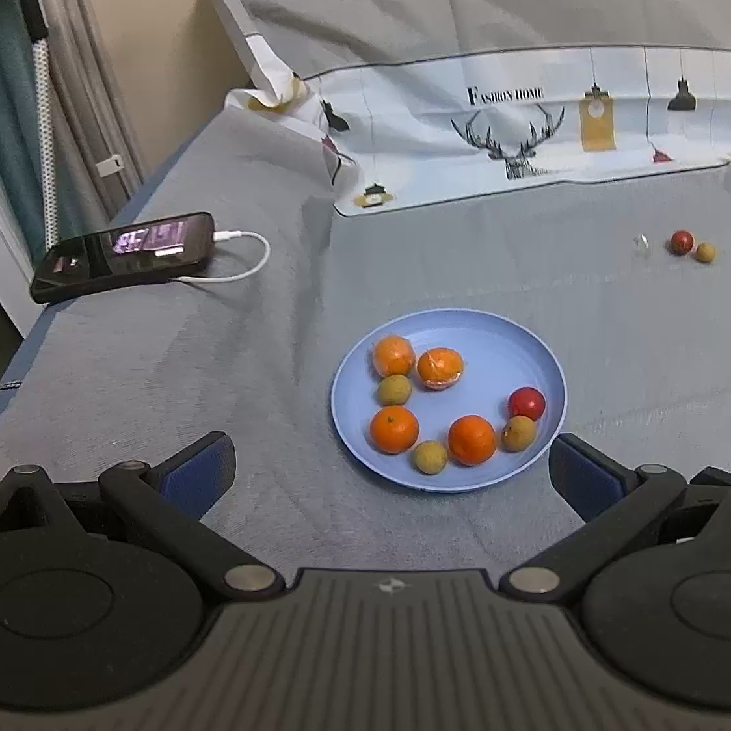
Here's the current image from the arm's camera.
Query: Test: the blue plate width greater than 4.5 in?
Result: Yep.
Query: Seen from the camera, which is farther off, the blue plate or the red cherry tomato near (526, 400)?
Result: The blue plate.
Query: I want to know how far the phone is from the camera. I need it in inches.
Result: It's about 13.5 in away.
